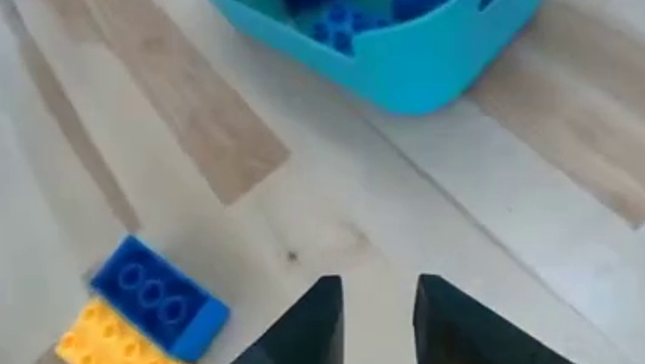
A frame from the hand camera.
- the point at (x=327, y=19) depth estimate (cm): 31.2
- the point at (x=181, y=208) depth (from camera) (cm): 30.7
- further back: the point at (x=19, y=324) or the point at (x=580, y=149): point at (x=19, y=324)
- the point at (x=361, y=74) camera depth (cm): 25.7
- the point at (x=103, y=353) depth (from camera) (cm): 25.1
